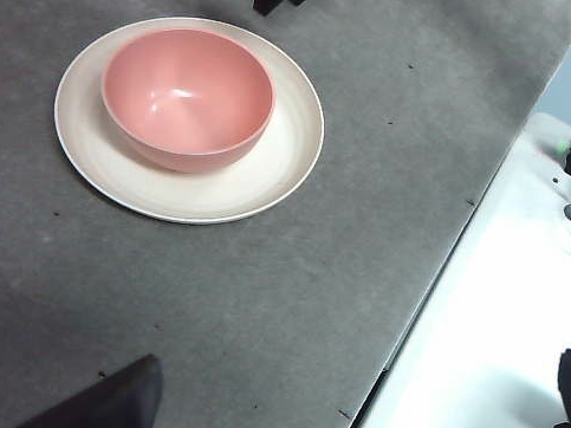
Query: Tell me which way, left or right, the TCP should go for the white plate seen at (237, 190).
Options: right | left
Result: left
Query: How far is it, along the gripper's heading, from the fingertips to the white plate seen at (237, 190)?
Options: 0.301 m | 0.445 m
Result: 0.301 m
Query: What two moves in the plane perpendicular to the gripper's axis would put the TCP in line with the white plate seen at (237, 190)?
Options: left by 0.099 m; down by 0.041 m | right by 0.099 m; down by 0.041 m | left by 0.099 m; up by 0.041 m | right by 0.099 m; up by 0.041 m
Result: left by 0.099 m; down by 0.041 m
